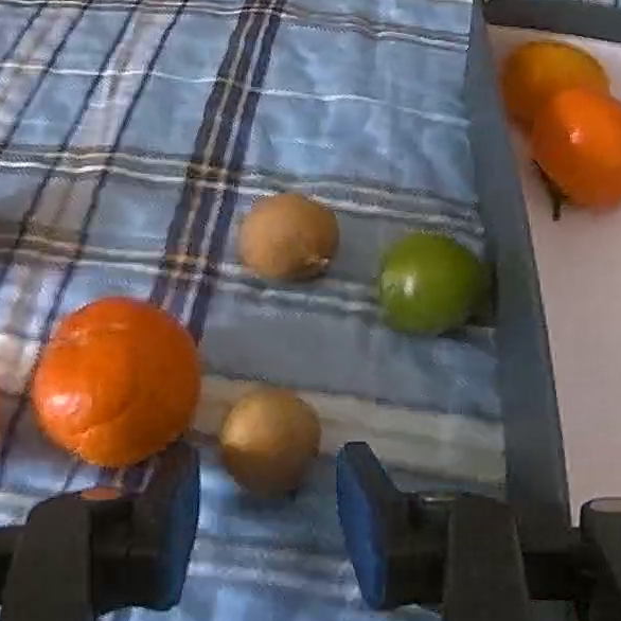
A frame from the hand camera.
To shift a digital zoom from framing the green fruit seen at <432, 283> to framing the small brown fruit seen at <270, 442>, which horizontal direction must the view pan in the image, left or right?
left
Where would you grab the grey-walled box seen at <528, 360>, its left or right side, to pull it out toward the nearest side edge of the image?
right
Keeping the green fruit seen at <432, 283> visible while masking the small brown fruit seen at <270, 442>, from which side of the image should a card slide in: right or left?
left
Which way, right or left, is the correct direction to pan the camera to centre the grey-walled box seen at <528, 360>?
right
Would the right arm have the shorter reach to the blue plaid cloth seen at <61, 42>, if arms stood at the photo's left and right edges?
no
